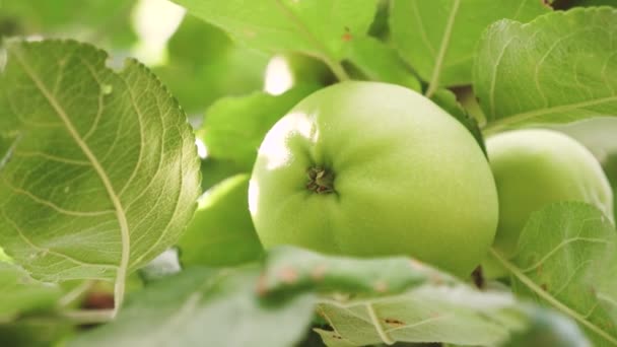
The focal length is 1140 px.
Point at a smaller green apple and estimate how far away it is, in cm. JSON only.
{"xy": [541, 178], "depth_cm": 37.0}
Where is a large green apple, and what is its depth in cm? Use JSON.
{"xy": [374, 180], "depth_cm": 29.6}
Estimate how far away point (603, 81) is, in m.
0.32
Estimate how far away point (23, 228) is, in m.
0.30
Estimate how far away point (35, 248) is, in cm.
30.7
